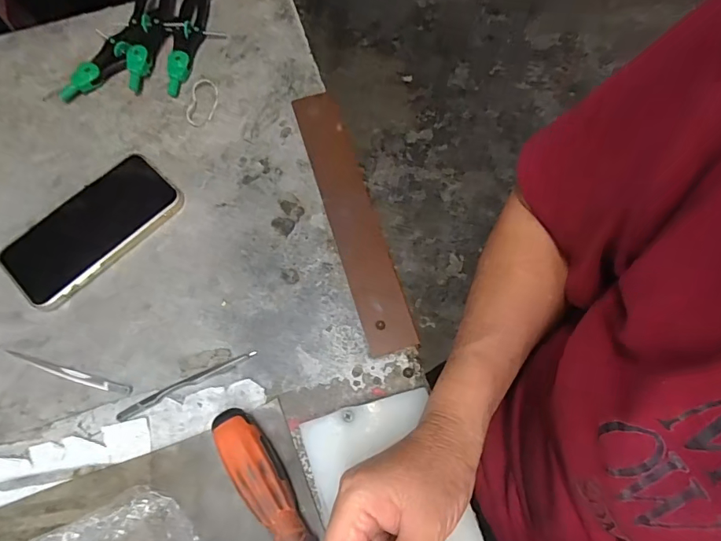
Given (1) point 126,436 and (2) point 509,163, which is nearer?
(1) point 126,436

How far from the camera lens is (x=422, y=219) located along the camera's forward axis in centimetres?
112.1

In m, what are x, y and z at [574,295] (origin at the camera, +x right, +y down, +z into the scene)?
(0.139, 0.017, 0.295)

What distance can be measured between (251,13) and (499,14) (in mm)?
1086

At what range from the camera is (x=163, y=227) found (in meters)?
0.40

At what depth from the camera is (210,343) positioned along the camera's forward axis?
0.35 meters

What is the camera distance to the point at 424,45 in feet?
4.26

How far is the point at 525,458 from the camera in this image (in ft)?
1.04

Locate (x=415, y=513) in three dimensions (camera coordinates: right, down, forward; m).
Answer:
(0.028, 0.123, 0.218)

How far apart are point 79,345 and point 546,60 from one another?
1347 millimetres

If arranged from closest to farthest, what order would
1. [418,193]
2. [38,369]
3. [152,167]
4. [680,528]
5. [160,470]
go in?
1. [680,528]
2. [160,470]
3. [38,369]
4. [152,167]
5. [418,193]

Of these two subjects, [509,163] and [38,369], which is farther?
[509,163]

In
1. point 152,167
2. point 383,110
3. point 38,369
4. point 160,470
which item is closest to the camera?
point 160,470

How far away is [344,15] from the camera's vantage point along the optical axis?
1400 millimetres

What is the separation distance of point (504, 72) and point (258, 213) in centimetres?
112.1

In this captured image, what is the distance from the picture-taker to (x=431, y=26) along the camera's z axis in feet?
4.44

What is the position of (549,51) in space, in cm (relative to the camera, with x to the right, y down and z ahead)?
(52.0, -59.3, 130.8)

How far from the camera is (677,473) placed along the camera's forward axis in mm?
186

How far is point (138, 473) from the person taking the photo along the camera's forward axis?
1.002 feet

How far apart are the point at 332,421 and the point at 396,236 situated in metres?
0.82

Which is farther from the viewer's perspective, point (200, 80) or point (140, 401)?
point (200, 80)

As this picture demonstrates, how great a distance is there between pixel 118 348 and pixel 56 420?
6.6cm
